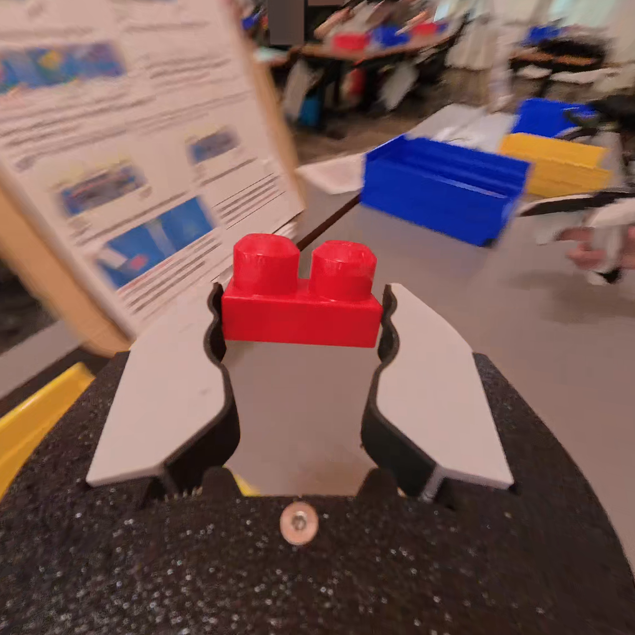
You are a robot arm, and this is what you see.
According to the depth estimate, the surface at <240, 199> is 357 mm from the camera.
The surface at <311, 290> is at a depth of 127 mm.
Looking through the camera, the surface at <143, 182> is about 268 mm away.
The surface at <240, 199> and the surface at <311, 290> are 278 mm apart.
